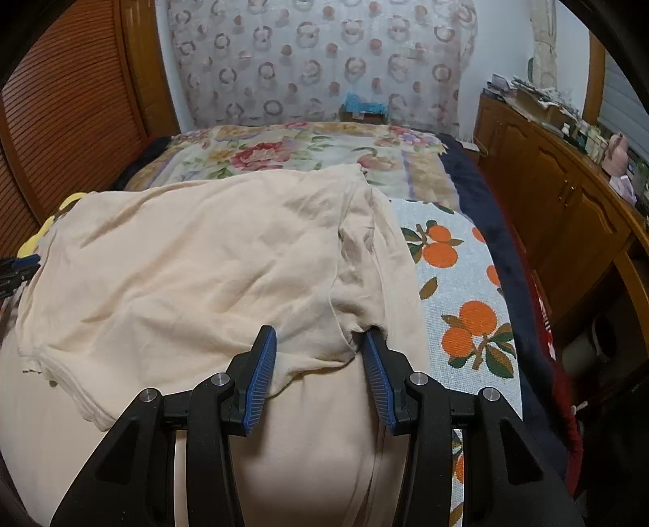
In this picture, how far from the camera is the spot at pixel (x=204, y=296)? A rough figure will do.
Roughly 6 inches.
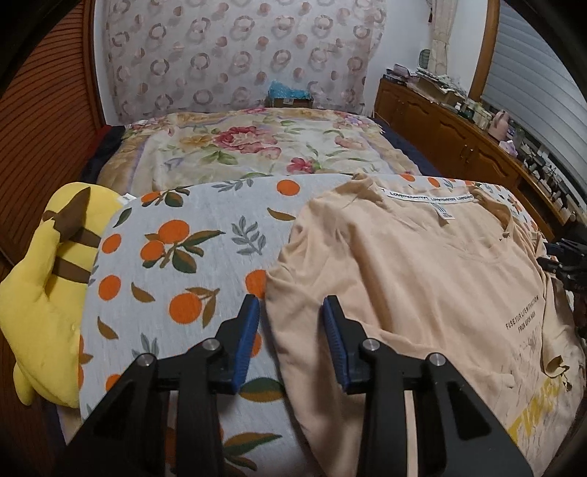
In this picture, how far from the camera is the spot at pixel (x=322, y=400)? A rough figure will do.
Roughly 4 inches.
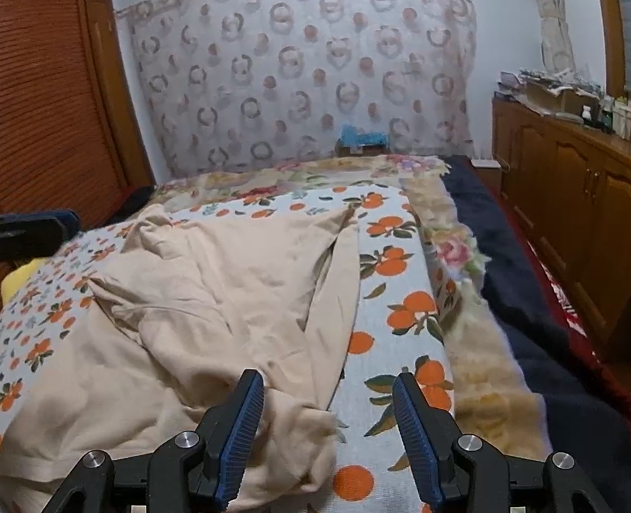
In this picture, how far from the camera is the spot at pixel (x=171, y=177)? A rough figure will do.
Roughly 92 inches.
